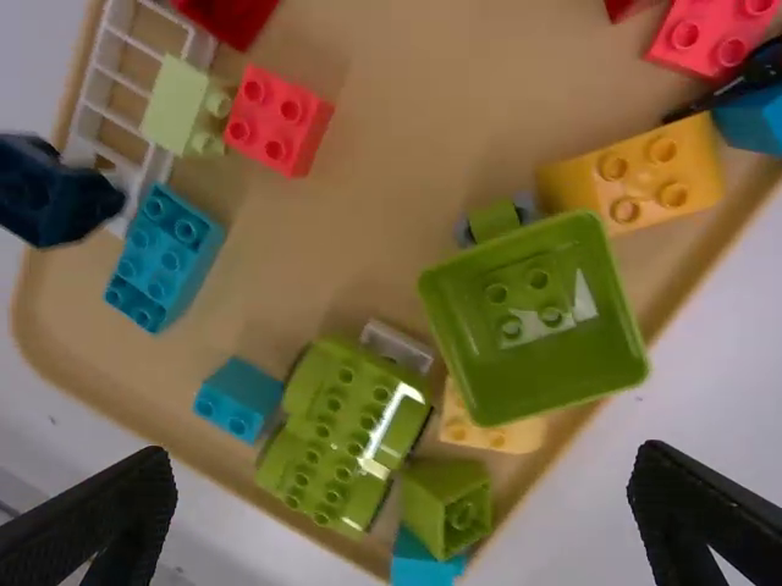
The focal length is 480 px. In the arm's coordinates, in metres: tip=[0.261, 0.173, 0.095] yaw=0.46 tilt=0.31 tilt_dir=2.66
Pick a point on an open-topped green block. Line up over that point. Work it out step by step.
Open-topped green block: at (530, 325)
Spot straight below the gripper: (443, 349)
Error right in the picture ≈ 0.032 m
Error up in the picture ≈ 0.005 m
Picture right, in the arm's axes = (cos(yaw), sin(yaw)) = (cos(0.46), sin(0.46)) = (0.896, 0.444)
Picture up, in the arm's axes = (-sin(yaw), cos(yaw)) = (-0.444, 0.896)
Move = error right × picture right + error up × picture up = 0.032 × (0.896, 0.444) + 0.005 × (-0.444, 0.896) = (0.026, 0.019) m
Target = tip + move = (0.261, 0.173) + (0.026, 0.019) = (0.287, 0.192) m
Length of the move = √(0.026² + 0.019²) = 0.032 m
Lined up before moving (within 0.02 m)? 0.032 ≥ 0.02, so no
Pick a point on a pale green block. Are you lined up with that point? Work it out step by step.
Pale green block: at (182, 103)
Spot straight below the gripper: (443, 349)
Error right in the picture ≈ -0.101 m
Error up in the picture ≈ 0.089 m
Picture right, in the arm's axes = (cos(yaw), sin(yaw)) = (cos(0.46), sin(0.46)) = (0.896, 0.444)
Picture up, in the arm's axes = (-sin(yaw), cos(yaw)) = (-0.444, 0.896)
Move = error right × picture right + error up × picture up = -0.101 × (0.896, 0.444) + 0.089 × (-0.444, 0.896) = (-0.130, 0.035) m
Target = tip + move = (0.261, 0.173) + (-0.130, 0.035) = (0.131, 0.208) m
Length of the move = √((-0.130)² + 0.035²) = 0.135 m
Lined up (within 0.02 m)? 0.135 ≥ 0.02, so no
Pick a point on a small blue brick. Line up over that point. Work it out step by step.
Small blue brick: at (237, 398)
Spot straight below the gripper: (443, 349)
Error right in the picture ≈ -0.095 m
Error up in the picture ≈ -0.036 m
Picture right, in the arm's axes = (cos(yaw), sin(yaw)) = (cos(0.46), sin(0.46)) = (0.896, 0.444)
Picture up, in the arm's axes = (-sin(yaw), cos(yaw)) = (-0.444, 0.896)
Move = error right × picture right + error up × picture up = -0.095 × (0.896, 0.444) + (-0.036) × (-0.444, 0.896) = (-0.069, -0.074) m
Target = tip + move = (0.261, 0.173) + (-0.069, -0.074) = (0.192, 0.099) m
Length of the move = √((-0.069)² + (-0.074)²) = 0.101 m
Lined up before moving (within 0.02 m)? 0.101 ≥ 0.02, so no
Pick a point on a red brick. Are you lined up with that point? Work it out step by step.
Red brick: at (281, 123)
Spot straight below the gripper: (443, 349)
Error right in the picture ≈ -0.066 m
Error up in the picture ≈ 0.082 m
Picture right, in the arm's axes = (cos(yaw), sin(yaw)) = (cos(0.46), sin(0.46)) = (0.896, 0.444)
Picture up, in the arm's axes = (-sin(yaw), cos(yaw)) = (-0.444, 0.896)
Move = error right × picture right + error up × picture up = -0.066 × (0.896, 0.444) + 0.082 × (-0.444, 0.896) = (-0.096, 0.044) m
Target = tip + move = (0.261, 0.173) + (-0.096, 0.044) = (0.165, 0.217) m
Length of the move = √((-0.096)² + 0.044²) = 0.106 m
Lined up (within 0.02 m)? 0.106 ≥ 0.02, so no
